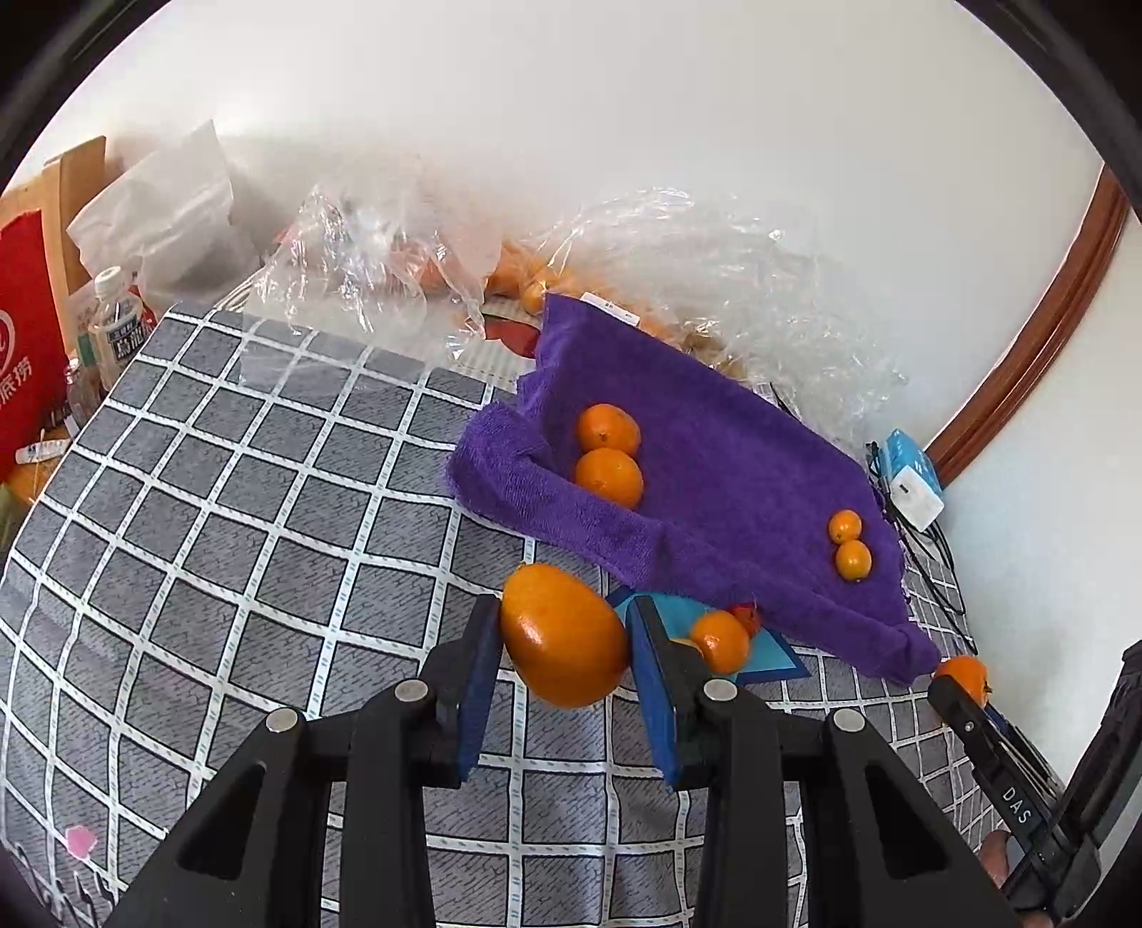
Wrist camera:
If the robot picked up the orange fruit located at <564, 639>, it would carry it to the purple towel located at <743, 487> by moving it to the right in the frame.
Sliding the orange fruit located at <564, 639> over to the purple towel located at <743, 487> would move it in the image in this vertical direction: up.
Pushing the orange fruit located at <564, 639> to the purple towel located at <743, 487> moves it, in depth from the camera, farther
